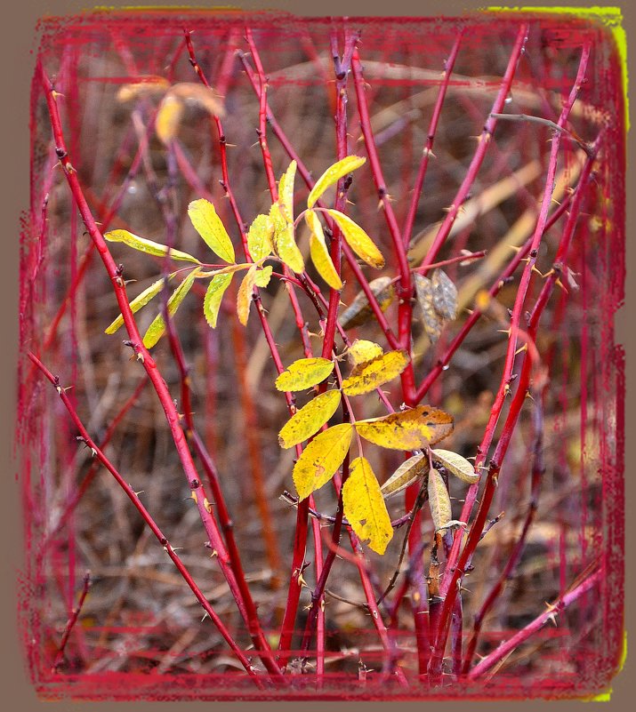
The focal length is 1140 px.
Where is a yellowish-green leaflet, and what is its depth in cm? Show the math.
Pixel: (366, 506)
Opposite edges: (353, 460), (380, 553)
Size in the image = sqrt((380 - 353)^2 + (553 - 460)^2) = 97 px
Real size ≈ 3.4 cm
Distance from the camera = focal length * real size / size in the image = 1140 * 3.4 / 97 = 40.0 cm
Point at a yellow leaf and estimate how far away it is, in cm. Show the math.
Pixel: (407, 428)
Opposite edges: (358, 433), (453, 424)
Size in the image = sqrt((453 - 358)^2 + (433 - 424)^2) = 95 px
Real size ≈ 3.3 cm
Distance from the camera = focal length * real size / size in the image = 1140 * 3.3 / 95 = 39.6 cm
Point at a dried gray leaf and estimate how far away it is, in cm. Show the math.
Pixel: (428, 308)
Opposite edges: (416, 272), (436, 340)
Size in the image = sqrt((436 - 416)^2 + (340 - 272)^2) = 71 px
Real size ≈ 2.8 cm
Distance from the camera = focal length * real size / size in the image = 1140 * 2.8 / 71 = 45.0 cm
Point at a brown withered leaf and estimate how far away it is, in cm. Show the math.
Pixel: (363, 305)
Opposite edges: (342, 326), (390, 283)
Size in the image = sqrt((390 - 342)^2 + (326 - 283)^2) = 64 px
Real size ≈ 2.7 cm
Distance from the camera = focal length * real size / size in the image = 1140 * 2.7 / 64 = 48.1 cm
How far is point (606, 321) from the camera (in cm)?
47.2
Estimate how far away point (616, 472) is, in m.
0.475
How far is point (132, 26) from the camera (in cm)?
49.2
